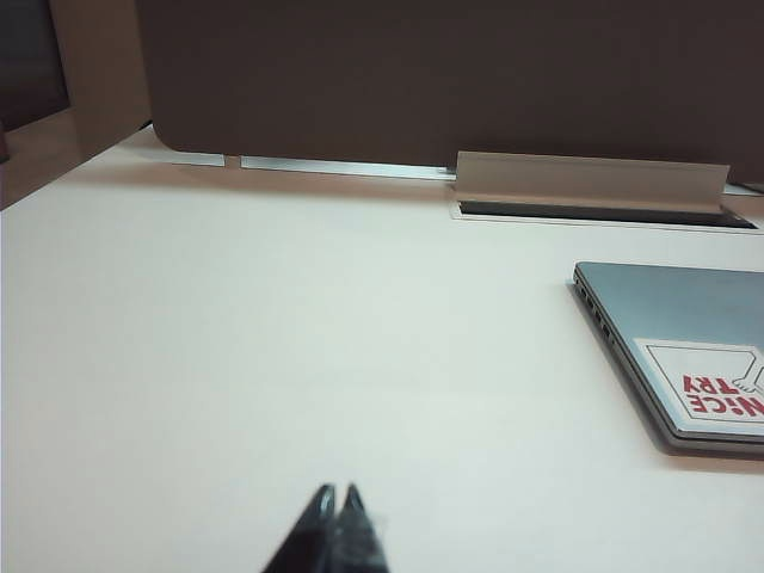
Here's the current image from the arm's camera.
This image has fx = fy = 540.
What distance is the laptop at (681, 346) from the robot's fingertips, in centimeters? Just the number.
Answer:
37.2
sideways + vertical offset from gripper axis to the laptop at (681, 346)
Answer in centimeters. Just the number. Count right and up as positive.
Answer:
21.6, -15.0
